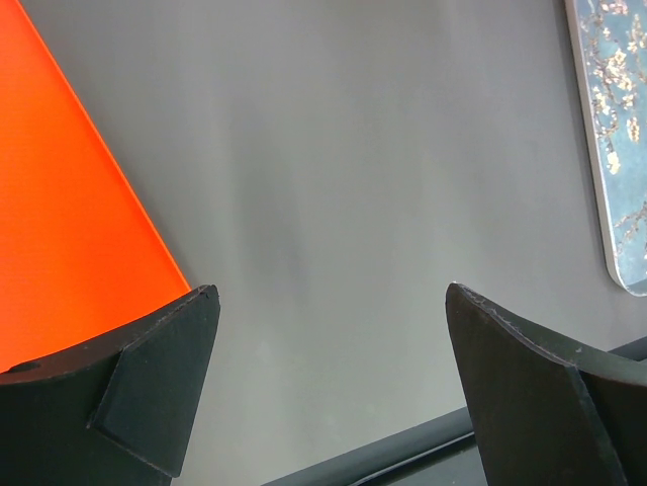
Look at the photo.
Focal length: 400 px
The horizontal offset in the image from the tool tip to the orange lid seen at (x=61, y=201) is 7.0 in left.
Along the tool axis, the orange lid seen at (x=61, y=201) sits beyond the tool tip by 4.0 in.
